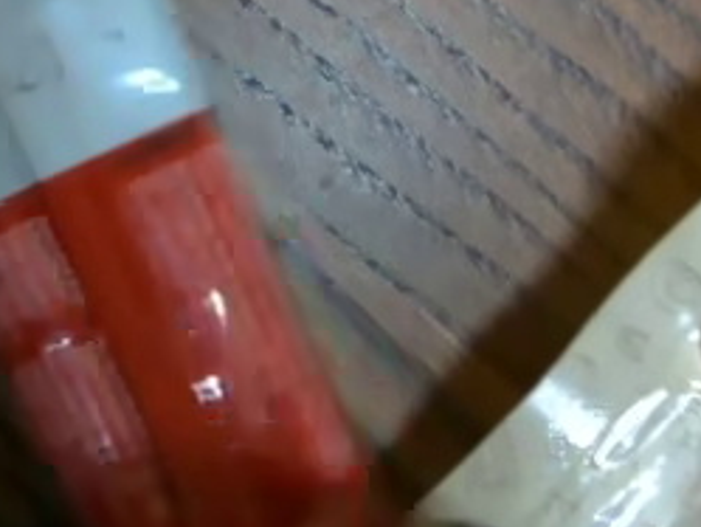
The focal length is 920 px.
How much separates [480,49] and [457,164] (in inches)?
0.50

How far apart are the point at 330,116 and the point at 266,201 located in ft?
0.037

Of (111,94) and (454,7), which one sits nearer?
(111,94)

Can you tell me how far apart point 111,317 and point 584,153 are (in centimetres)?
5.9

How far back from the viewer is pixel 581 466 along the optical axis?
0.102 m

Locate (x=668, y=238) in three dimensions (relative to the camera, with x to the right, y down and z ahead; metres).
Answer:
(0.034, -0.003, 0.105)

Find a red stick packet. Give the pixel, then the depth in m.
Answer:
[150,308], 0.077 m

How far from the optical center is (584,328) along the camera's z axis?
0.112 metres

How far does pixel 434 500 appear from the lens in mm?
103

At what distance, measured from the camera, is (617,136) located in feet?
0.359

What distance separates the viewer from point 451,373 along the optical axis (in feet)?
0.353

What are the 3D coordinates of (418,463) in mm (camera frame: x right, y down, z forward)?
(8, 23, 108)

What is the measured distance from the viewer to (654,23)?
0.108m

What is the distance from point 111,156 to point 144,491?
2.9 centimetres

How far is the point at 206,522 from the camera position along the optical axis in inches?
3.17

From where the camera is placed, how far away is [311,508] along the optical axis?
83 millimetres

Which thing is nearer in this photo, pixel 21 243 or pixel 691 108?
pixel 21 243
